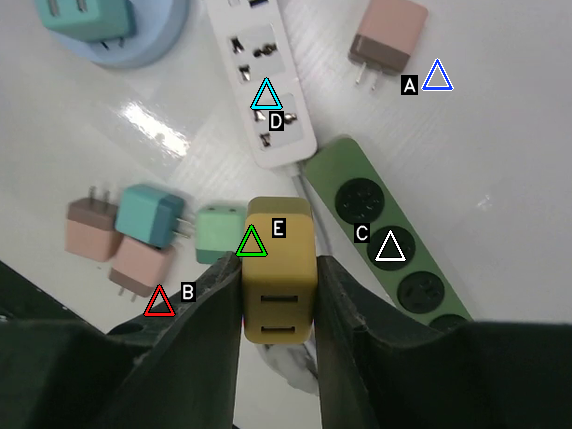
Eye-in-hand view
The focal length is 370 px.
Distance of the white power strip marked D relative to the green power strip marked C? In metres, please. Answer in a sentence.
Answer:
Measured point to point, the green power strip marked C and the white power strip marked D are 0.146 meters apart.
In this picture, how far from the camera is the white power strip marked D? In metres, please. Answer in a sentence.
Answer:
In this image, the depth of the white power strip marked D is roughly 0.258 meters.
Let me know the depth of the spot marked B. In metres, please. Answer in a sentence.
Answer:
The picture puts the spot marked B at a depth of 0.346 meters.
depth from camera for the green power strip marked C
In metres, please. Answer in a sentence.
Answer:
The depth of the green power strip marked C is 0.281 meters.
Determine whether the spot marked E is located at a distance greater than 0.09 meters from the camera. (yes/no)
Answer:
Yes
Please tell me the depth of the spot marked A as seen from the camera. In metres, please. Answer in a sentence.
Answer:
Looking through the camera, the spot marked A is about 0.273 meters away.
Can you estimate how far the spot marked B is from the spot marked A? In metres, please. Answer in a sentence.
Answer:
The distance separating the spot marked A and the spot marked B is roughly 0.308 meters.
